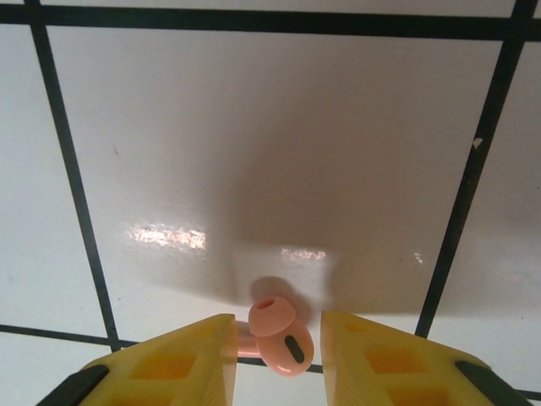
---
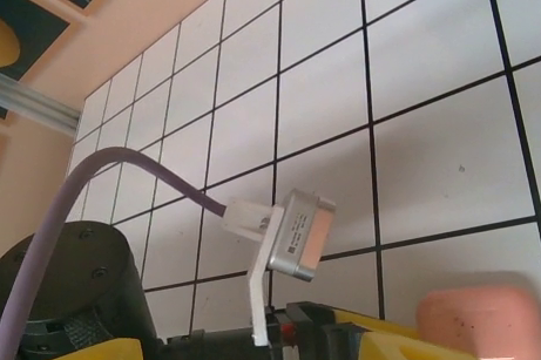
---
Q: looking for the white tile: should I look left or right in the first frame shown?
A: left
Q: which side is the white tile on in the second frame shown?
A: right
